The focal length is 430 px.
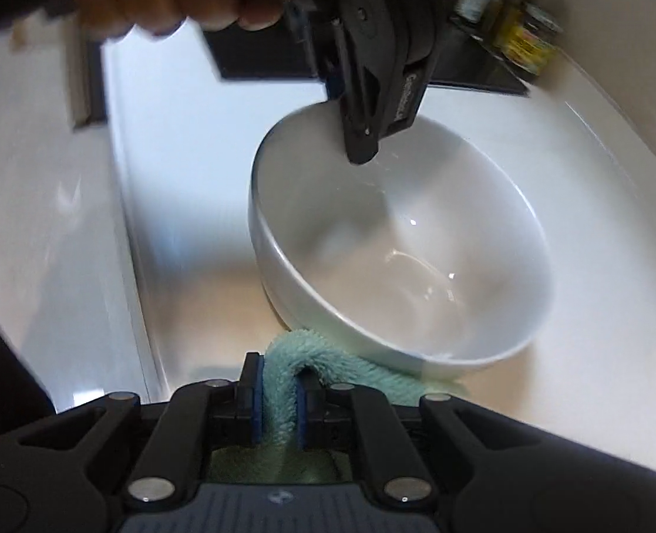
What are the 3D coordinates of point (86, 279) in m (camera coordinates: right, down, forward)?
(-0.678, 0.040, 1.101)

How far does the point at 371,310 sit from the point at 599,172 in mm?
396

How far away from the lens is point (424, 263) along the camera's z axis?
0.870 feet

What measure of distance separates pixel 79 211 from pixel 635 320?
1393 mm

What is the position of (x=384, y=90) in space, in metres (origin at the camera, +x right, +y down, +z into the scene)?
(0.022, -0.065, 0.153)

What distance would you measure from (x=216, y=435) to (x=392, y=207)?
0.205 metres

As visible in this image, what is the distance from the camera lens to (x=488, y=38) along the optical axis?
548 millimetres

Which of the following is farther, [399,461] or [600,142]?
[600,142]

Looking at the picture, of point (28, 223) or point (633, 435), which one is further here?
point (28, 223)

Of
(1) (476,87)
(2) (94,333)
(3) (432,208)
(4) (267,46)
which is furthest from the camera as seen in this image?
(2) (94,333)

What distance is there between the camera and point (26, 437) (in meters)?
0.060

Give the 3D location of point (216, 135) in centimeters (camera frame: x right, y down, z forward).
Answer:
(-7.5, -9.0, 28.4)

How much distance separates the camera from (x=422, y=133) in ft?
0.827

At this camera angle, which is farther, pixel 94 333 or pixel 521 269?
pixel 94 333

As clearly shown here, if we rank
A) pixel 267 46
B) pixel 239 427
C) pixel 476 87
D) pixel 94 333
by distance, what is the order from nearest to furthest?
pixel 239 427, pixel 267 46, pixel 476 87, pixel 94 333

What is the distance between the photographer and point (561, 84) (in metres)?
0.537

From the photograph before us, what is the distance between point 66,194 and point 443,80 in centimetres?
124.7

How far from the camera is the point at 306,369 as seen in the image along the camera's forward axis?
0.114m

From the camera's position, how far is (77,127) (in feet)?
4.487

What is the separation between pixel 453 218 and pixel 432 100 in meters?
0.195

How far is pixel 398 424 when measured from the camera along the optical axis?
3.10 inches

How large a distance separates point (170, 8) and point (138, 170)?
0.142 metres

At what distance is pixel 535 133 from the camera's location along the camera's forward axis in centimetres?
44.2
